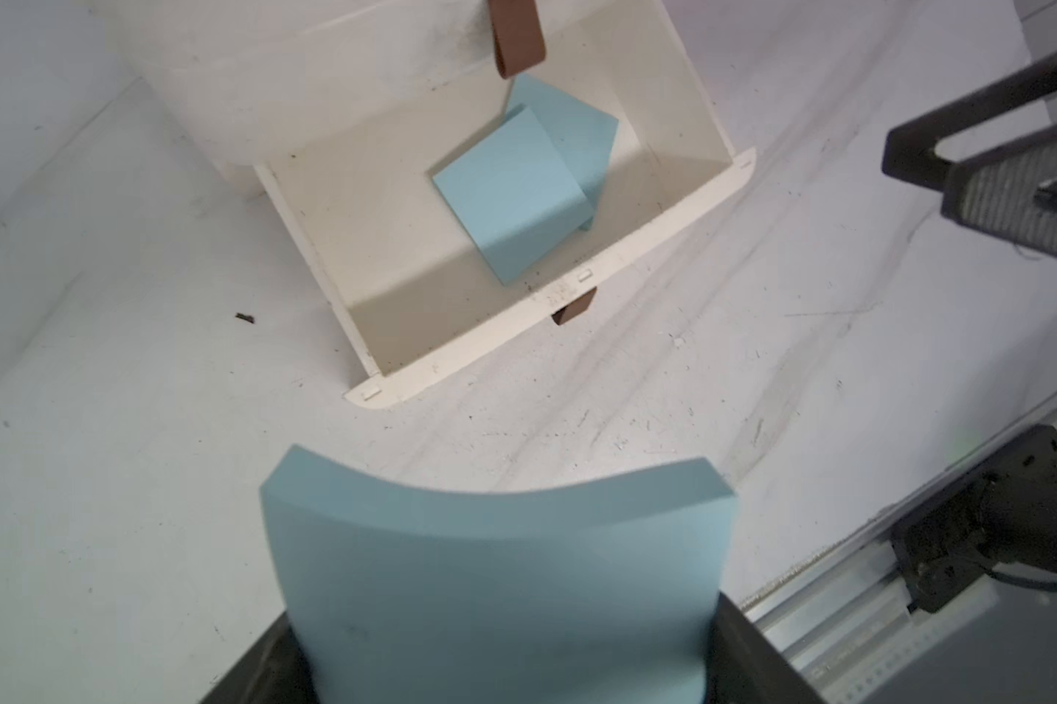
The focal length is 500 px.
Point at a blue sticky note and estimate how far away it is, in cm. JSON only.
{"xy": [512, 193], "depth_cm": 31.6}
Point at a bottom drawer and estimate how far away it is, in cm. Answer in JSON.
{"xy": [423, 307], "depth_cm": 30.4}
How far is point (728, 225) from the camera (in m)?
0.374
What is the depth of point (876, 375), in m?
0.404
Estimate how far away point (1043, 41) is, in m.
0.494
